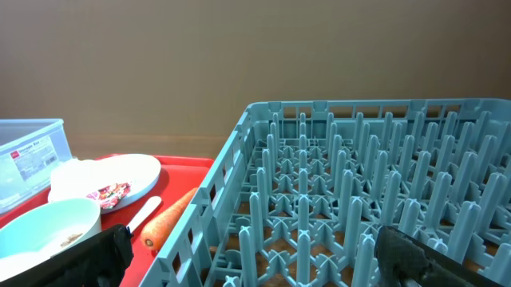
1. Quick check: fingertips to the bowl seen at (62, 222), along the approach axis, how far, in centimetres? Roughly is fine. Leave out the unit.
21
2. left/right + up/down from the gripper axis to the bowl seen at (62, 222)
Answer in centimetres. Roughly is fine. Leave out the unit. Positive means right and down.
-27, 18
